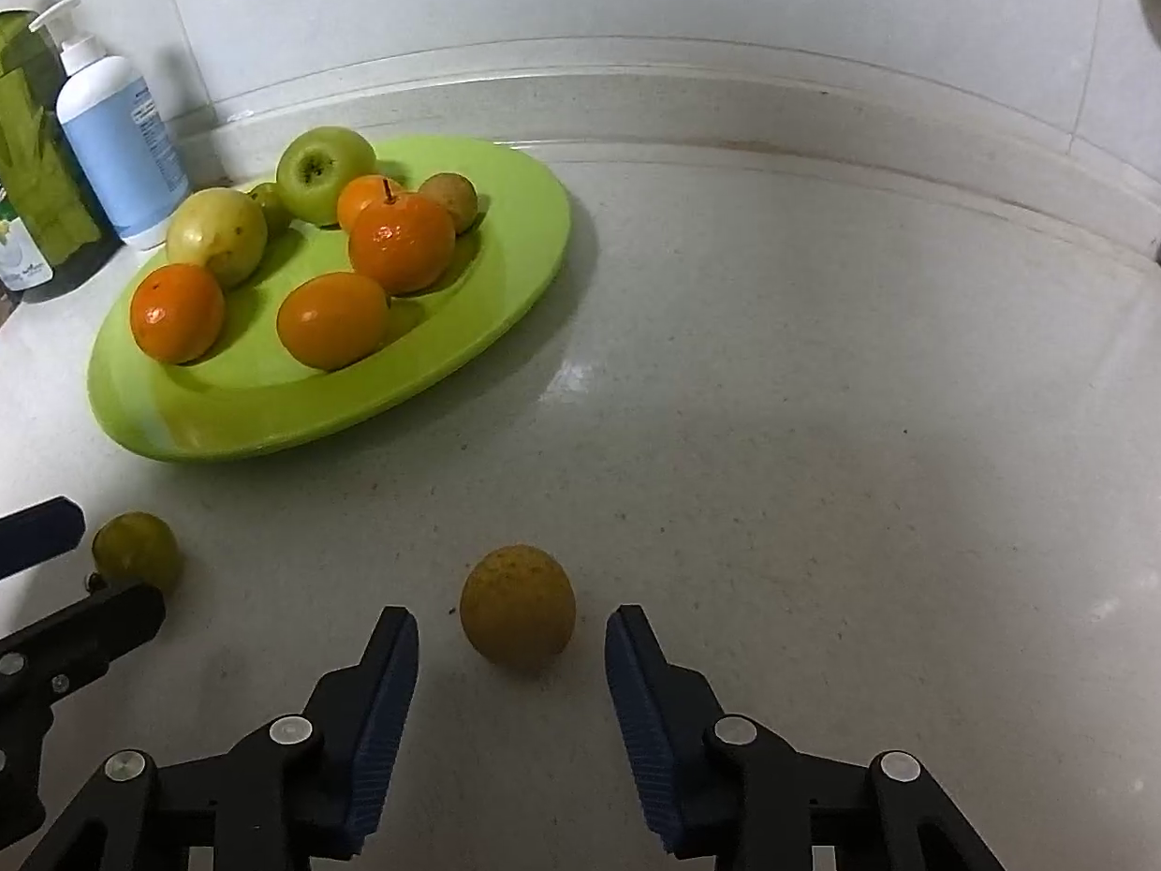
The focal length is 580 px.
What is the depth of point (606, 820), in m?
0.106
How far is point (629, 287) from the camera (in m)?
0.207
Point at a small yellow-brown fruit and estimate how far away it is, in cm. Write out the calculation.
Position in the image: (516, 606)
Endpoints: (475, 564), (563, 652)
Size in pixels = sqrt((563 - 475)^2 + (652 - 564)^2) = 124 px
Real size ≈ 2.7 cm
Distance = focal length * real size / size in pixels = 580 * 2.7 / 124 = 12.6 cm
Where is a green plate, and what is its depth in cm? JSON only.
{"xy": [504, 290], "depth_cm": 18.5}
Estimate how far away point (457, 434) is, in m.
0.175
